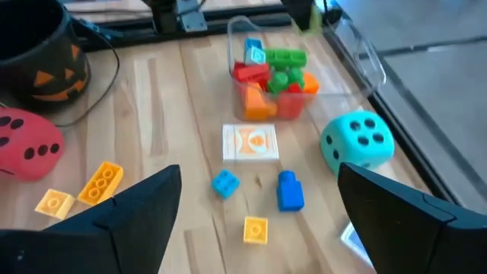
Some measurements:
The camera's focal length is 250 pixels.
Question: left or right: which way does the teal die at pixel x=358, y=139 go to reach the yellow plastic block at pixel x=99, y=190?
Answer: left

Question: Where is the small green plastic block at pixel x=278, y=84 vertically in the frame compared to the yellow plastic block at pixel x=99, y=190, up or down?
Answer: up

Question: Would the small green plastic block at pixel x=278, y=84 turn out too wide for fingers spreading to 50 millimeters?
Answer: no

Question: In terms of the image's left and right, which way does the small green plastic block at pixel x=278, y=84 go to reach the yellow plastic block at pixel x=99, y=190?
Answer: left

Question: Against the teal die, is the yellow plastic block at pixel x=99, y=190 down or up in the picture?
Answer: down

